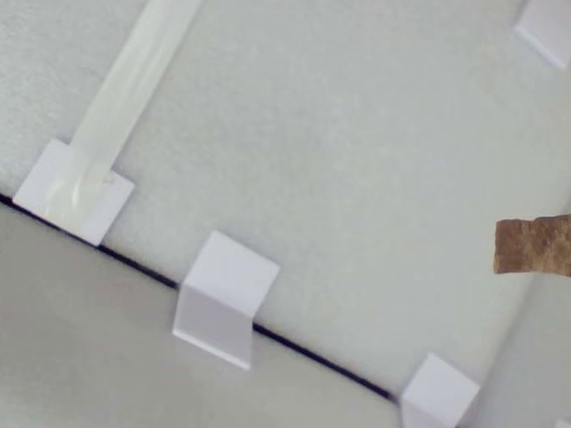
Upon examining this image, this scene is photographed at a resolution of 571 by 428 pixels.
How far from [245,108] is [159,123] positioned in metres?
0.078

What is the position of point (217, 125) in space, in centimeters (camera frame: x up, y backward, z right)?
(7.9, -55.7, -6.1)

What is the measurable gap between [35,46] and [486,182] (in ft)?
1.474

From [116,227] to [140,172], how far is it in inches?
2.01

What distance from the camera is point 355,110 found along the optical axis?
1.970 feet

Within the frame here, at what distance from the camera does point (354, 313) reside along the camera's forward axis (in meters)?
0.619

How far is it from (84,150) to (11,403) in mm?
218

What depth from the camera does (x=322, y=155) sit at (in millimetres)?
593

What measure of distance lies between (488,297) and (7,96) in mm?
506

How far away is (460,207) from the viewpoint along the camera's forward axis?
649mm

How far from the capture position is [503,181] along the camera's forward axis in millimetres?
665

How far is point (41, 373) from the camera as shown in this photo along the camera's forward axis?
15.94 inches

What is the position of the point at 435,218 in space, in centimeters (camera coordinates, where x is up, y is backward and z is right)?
(-0.5, -64.0, 15.7)

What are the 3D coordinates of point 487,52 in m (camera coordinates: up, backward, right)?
(0.166, -0.646, 0.209)

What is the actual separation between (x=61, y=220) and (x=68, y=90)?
106mm

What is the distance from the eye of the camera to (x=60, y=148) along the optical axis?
51.4 centimetres

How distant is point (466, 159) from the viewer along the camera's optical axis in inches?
25.46

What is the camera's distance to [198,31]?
0.544m
